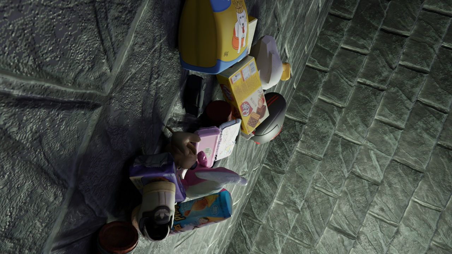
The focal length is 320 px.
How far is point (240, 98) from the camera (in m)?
0.959
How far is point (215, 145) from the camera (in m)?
0.962
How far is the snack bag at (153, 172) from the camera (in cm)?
73.9
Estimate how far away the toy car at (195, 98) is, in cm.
78.9
